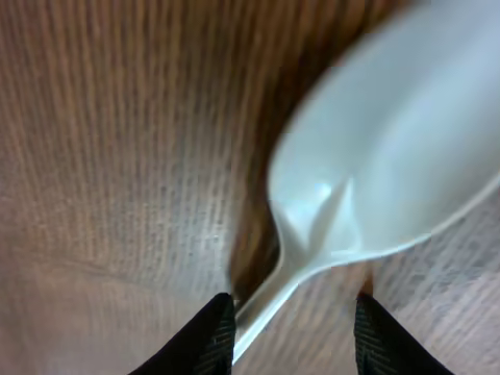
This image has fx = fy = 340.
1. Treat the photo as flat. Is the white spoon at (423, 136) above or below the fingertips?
above
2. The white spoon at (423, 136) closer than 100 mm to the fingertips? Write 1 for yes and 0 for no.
1
